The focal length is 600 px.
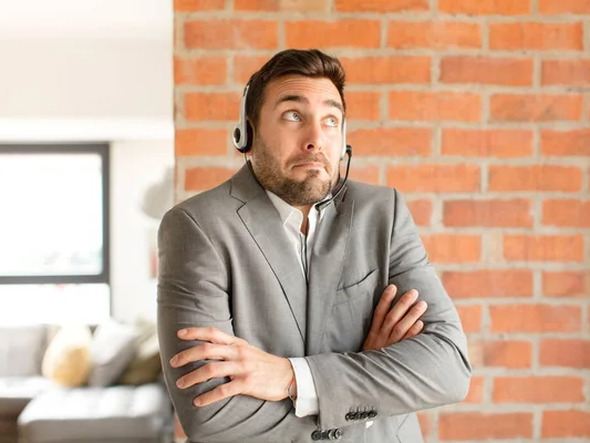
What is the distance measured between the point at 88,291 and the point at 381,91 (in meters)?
4.94

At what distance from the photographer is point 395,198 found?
4.71 feet

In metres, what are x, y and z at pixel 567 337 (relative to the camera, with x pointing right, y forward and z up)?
(0.80, 1.80, -0.34)

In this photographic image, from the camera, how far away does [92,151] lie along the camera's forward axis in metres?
5.94

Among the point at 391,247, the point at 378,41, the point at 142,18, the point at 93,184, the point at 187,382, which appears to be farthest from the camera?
the point at 93,184

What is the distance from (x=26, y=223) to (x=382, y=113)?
16.8 feet

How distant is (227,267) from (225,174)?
0.50 metres

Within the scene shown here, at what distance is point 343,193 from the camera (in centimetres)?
145

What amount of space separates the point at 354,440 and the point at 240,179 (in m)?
0.62

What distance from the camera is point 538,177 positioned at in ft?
5.85

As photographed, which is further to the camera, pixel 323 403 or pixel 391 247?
pixel 391 247

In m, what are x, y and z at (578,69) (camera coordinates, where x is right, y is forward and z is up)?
(0.83, 1.78, 0.44)

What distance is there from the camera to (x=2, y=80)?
4.61 metres

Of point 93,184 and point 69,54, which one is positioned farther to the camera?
point 93,184

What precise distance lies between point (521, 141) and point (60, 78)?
3916 mm

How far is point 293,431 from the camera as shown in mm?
1184

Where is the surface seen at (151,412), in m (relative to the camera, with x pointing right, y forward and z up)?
(-0.99, 4.13, -1.31)

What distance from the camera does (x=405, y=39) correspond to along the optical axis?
174cm

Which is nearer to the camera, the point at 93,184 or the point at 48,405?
the point at 48,405

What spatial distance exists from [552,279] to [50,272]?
17.2 ft

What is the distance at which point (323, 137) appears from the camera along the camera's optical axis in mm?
1332

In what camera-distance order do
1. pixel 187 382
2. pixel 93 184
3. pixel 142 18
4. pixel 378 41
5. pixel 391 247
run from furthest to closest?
1. pixel 93 184
2. pixel 142 18
3. pixel 378 41
4. pixel 391 247
5. pixel 187 382

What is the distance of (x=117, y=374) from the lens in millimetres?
4705
